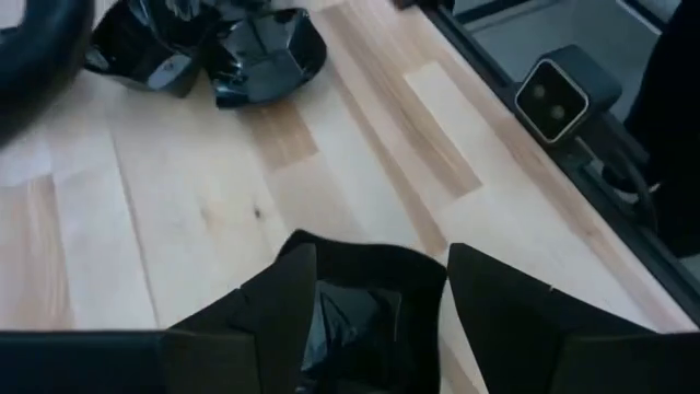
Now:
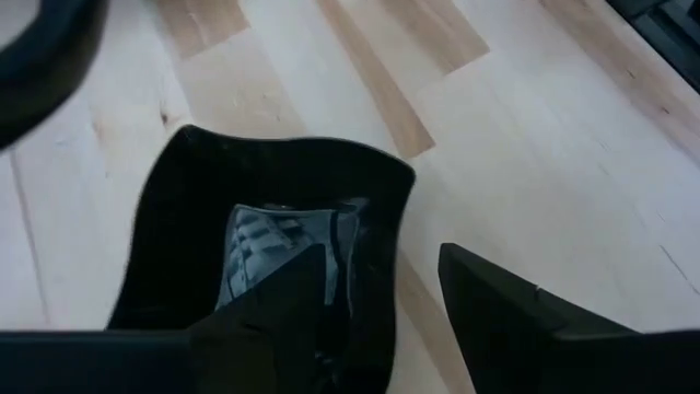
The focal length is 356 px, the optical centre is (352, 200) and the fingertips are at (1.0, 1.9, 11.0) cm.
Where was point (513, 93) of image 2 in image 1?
[498, 216]
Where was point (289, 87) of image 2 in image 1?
[350, 200]
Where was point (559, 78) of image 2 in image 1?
[526, 208]
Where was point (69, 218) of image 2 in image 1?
[183, 281]
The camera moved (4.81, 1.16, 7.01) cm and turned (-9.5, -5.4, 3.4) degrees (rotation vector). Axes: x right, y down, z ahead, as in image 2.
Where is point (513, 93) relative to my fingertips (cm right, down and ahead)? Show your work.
Same point in image 1: (498, 216)
Lens distortion: small
With the camera's turn undone = (498, 216) rotated by (9.5, 5.4, -3.4) degrees = (539, 146)
Parallax in y = 146 - 93 = 53 px
Pixels from centre = 146 - 200 = -54 px
Depth = (focal length · move down - pixels from centre · move ahead) / parallax = (356 · 1.16 - (-54) · 7.01) / 53 = (412.96 - (-378.54)) / 53 = 791.5 / 53 = 14.9 cm
Right of the camera = (x - centre x) · depth / focal length = (513 - 352) · 14.9 / 356 = 6.7 cm
Down from the camera = (y - centre y) · depth / focal length = (93 - 200) · 14.9 / 356 = -4.5 cm
From the fingertips = (right, down, depth) - fingertips = (6.7, -4.5, 14.9) - (1.0, 1.9, 11.0) = (5.7, -6.4, 3.9) cm
Would closing now pinch that exact spot? no
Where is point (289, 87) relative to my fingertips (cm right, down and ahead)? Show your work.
Same point in image 1: (350, 200)
Lens distortion: small
With the camera's turn undone = (350, 200) rotated by (9.5, 5.4, -3.4) degrees = (382, 139)
Parallax in x = 382 - 289 = 93 px
Pixels from centre = 382 - 352 = 30 px
Depth = (focal length · move right - pixels from centre · move ahead) / parallax = (356 · 4.81 - 30 · 7.01) / 93 = (1712.36 - 210.3) / 93 = 1502.06 / 93 = 16.2 cm
Right of the camera = (x - centre x) · depth / focal length = (289 - 352) · 16.2 / 356 = -2.9 cm
Down from the camera = (y - centre y) · depth / focal length = (87 - 200) · 16.2 / 356 = -5.1 cm
From the fingertips = (right, down, depth) - fingertips = (-2.9, -5.1, 16.2) - (1.0, 1.9, 11.0) = (-3.9, -7.0, 5.2) cm
Would closing now pinch that exact spot? no
